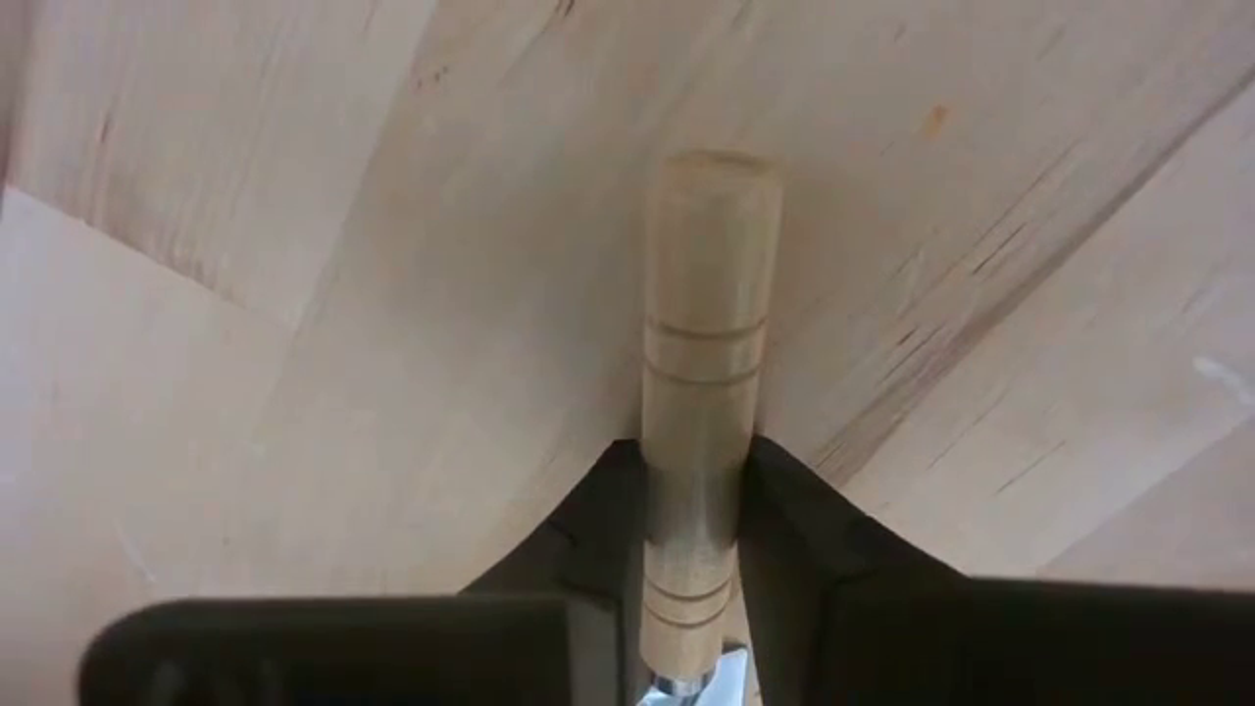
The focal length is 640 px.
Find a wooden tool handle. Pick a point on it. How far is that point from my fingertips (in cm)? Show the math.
Where the fingertips would meet: pixel (683, 464), depth ~ 10.9 cm
Wooden tool handle: pixel (712, 234), depth ~ 7.4 cm
Forward = object depth - fingertip depth = 7.4 - 10.9 = -3.5 cm
Right of the fingertips ~ 0.0 cm
Down from the fingertips ~ -3.3 cm
Total distance = sqrt(forward**2 + right**2 + down**2) = sqrt((-3.5)**2 + 0.0**2 + (-3.3)**2) = 4.8 cm
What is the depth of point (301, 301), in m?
0.100
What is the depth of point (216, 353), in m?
0.105
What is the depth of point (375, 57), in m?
0.083
